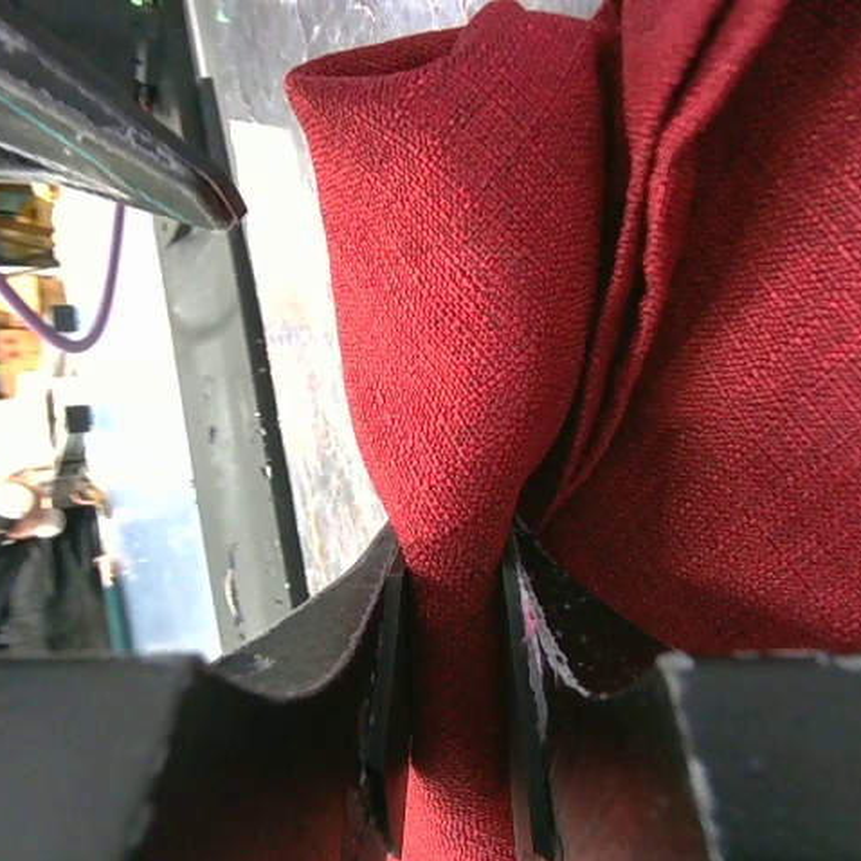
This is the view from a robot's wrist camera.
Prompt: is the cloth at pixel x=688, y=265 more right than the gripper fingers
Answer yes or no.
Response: Yes.

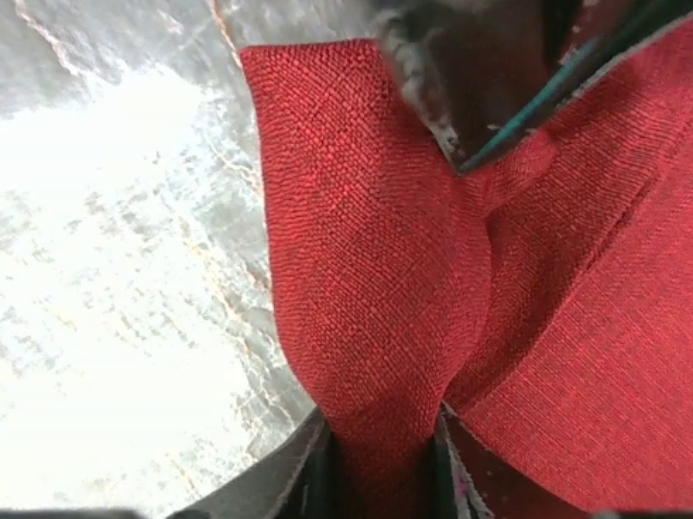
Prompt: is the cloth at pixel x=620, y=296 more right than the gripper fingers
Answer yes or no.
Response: Yes.

